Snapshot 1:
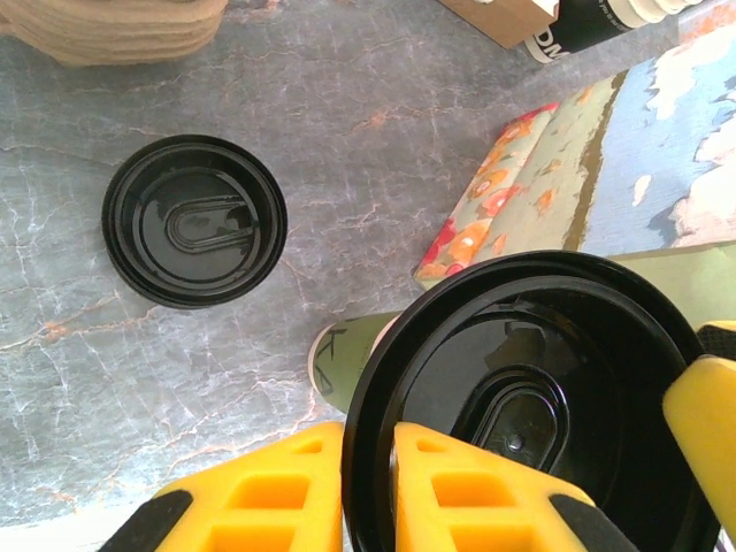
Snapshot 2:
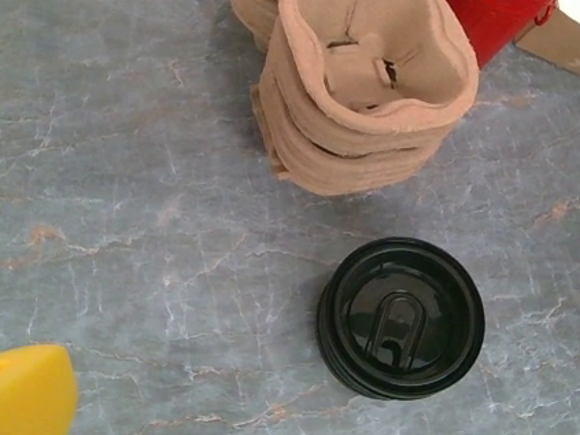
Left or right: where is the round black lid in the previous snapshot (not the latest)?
left

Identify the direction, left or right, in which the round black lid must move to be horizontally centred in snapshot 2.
left

